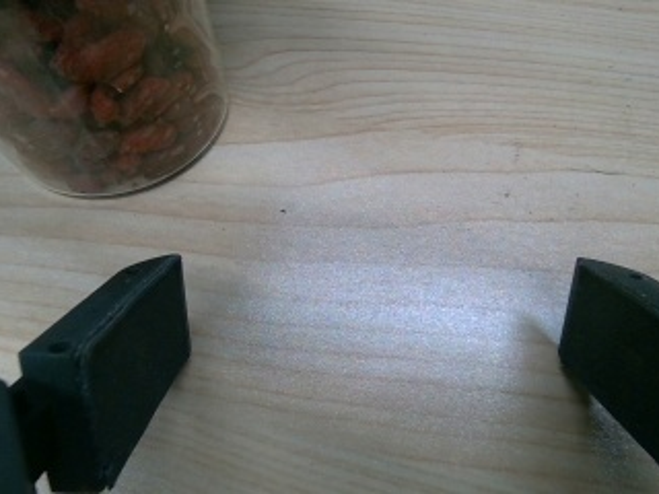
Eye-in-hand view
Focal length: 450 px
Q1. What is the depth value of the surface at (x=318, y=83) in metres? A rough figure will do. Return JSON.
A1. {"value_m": 0.18}

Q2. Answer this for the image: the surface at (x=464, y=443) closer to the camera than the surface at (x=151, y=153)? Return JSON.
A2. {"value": true}

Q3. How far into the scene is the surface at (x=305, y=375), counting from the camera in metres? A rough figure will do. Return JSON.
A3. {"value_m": 0.12}

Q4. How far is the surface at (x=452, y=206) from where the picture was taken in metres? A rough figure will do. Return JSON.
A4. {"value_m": 0.15}

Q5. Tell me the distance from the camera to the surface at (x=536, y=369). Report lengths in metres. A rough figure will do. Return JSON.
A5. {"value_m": 0.12}

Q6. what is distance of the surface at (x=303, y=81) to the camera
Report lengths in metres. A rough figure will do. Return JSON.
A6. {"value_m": 0.18}

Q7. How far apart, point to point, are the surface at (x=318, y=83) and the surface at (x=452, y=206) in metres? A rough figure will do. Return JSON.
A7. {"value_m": 0.08}

